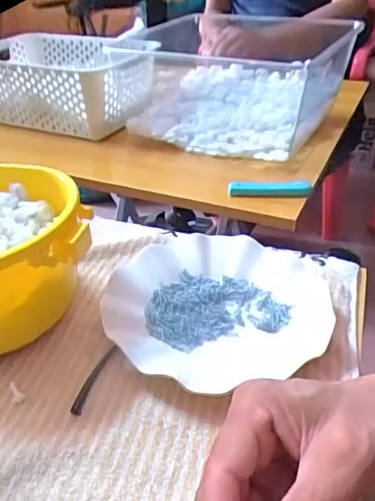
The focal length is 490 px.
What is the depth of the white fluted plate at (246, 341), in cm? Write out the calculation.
Opposite edges: (100, 316), (336, 316)
Actual size ~ 20.1 cm
Size in the image = 336 - 100 = 236 px
Distance from the camera = focal length * actual size / size in the image = 490 * 20.1 / 236 = 41.7 cm
